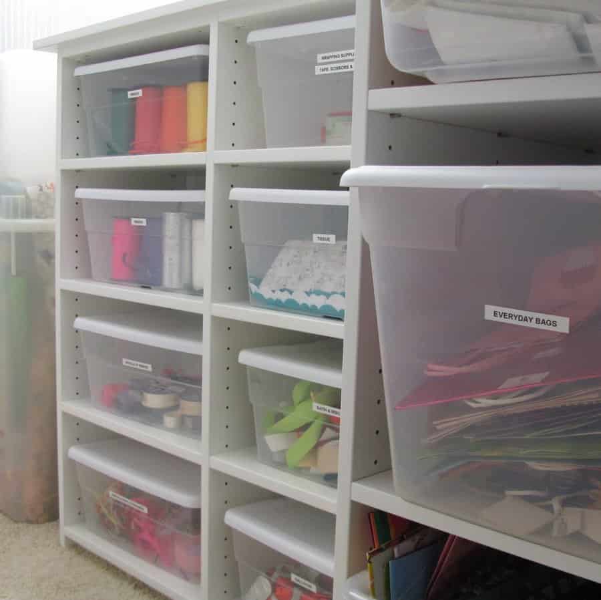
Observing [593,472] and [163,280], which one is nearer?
[593,472]

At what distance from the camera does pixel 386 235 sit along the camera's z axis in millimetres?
729

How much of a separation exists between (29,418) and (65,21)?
3.71 feet

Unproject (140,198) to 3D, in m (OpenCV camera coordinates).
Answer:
(-0.33, -0.21, 1.54)

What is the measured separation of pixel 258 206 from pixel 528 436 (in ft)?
2.42

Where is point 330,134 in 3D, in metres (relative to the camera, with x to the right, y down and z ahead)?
(0.05, -0.28, 1.27)

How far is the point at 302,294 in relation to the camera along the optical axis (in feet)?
4.20

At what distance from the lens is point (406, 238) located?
718 mm

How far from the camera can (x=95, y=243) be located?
5.58ft

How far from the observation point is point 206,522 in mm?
1456

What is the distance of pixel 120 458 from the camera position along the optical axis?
1.72 meters

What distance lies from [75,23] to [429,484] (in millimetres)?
1844

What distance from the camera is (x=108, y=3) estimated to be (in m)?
2.12

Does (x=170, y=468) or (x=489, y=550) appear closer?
(x=489, y=550)

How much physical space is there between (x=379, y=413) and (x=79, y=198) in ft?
3.42

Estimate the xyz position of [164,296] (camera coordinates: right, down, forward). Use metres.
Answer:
(-0.27, -0.01, 1.50)

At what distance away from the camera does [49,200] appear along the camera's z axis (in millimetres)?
1909

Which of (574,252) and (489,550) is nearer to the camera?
(574,252)

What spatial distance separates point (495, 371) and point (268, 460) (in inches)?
29.3

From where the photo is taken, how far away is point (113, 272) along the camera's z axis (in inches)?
65.4

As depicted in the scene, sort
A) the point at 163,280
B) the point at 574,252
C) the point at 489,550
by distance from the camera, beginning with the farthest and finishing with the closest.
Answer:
the point at 163,280 → the point at 489,550 → the point at 574,252

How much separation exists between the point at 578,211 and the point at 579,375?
15 centimetres

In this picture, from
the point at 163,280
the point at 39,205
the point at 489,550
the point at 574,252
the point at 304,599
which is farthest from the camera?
the point at 39,205
